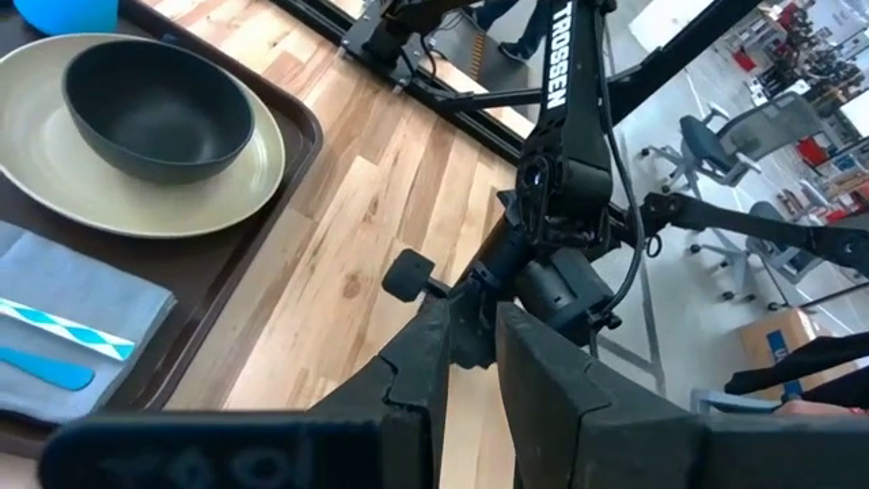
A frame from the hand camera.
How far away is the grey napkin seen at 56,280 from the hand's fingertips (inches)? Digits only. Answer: 15.3
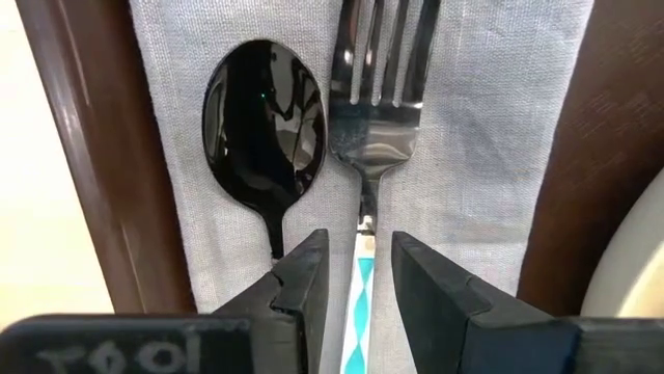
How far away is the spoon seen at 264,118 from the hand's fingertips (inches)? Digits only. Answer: 2.0
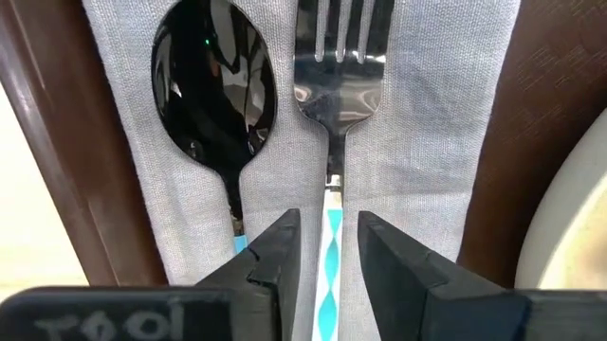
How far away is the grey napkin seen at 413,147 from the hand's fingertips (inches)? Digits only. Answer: 1.5
